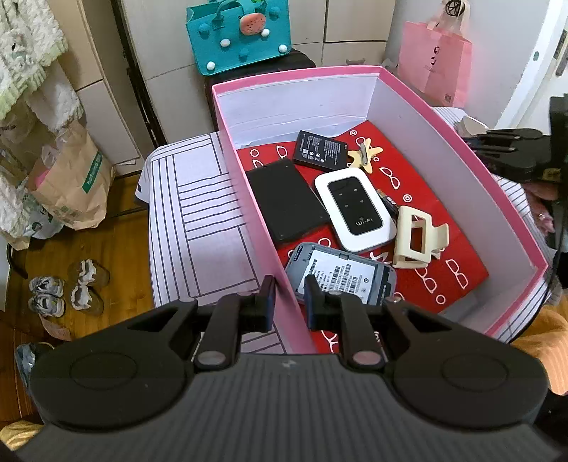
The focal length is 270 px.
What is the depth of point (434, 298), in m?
0.21
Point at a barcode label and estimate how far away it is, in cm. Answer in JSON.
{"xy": [348, 267], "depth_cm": 23.9}
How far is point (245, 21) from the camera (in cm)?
56.6
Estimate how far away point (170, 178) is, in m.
0.31
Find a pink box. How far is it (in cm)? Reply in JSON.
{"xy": [259, 109], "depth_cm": 28.0}
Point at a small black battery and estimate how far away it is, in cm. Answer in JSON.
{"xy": [316, 151], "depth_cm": 31.5}
